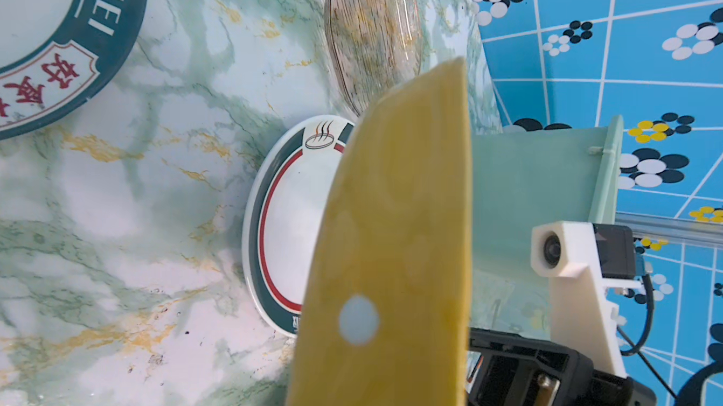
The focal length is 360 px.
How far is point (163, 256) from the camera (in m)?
0.230
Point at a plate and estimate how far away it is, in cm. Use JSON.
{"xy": [299, 166], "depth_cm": 30.9}
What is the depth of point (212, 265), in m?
0.258
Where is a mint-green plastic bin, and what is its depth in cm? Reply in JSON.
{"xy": [543, 175], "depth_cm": 46.4}
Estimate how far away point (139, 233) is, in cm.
21.7
